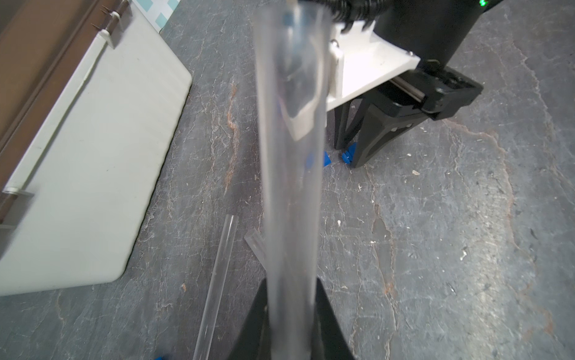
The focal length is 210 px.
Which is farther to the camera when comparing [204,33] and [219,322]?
[204,33]

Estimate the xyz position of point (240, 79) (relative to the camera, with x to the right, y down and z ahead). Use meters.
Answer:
(-0.075, -0.153, 0.332)

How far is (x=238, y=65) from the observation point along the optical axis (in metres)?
0.35

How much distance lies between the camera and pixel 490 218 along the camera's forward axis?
0.571 ft

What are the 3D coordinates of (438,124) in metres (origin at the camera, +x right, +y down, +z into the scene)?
(0.159, -0.055, 0.213)

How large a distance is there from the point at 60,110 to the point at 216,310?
231mm

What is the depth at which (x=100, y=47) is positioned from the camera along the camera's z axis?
21.8 cm

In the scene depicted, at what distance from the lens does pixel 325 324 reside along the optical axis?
2.77 inches

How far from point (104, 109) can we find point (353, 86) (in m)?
0.26

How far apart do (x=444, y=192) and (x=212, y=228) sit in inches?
9.82

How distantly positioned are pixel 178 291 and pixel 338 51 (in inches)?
10.63

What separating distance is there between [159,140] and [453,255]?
365 millimetres

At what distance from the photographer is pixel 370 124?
0.573 feet

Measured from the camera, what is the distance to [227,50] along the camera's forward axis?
0.37 m

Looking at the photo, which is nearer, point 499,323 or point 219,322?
point 499,323

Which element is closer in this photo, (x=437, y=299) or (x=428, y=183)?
(x=437, y=299)

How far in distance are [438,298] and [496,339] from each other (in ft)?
0.13

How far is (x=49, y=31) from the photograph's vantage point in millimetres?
198

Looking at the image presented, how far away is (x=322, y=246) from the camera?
20.8cm

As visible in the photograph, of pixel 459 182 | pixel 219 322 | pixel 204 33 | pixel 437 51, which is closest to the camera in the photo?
pixel 437 51

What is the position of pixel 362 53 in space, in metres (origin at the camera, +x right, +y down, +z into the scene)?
(0.046, -0.072, 0.124)

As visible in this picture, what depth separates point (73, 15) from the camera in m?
0.21

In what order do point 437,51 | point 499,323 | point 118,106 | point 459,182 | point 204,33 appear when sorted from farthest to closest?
point 204,33 → point 118,106 → point 459,182 → point 499,323 → point 437,51
